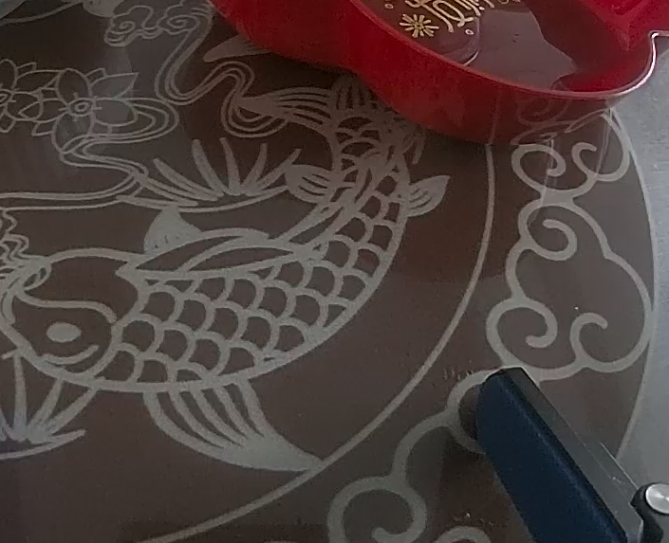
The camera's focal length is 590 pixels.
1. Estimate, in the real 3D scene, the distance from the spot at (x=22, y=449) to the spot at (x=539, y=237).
0.134 metres
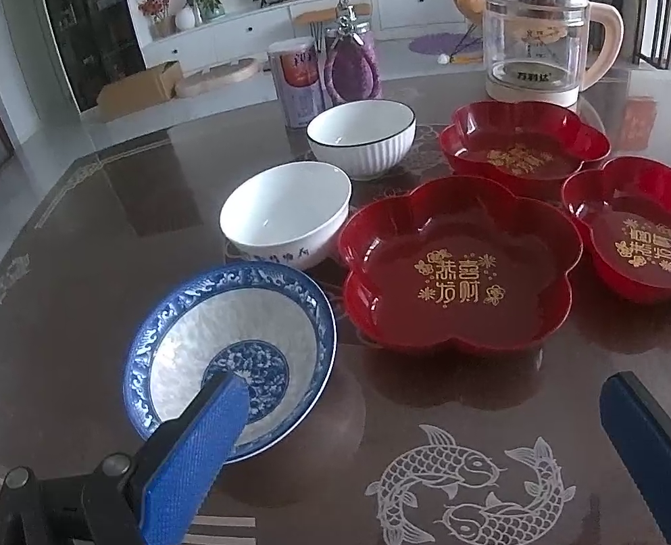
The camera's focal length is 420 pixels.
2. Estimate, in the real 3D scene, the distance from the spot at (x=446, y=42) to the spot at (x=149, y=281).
2.557 metres
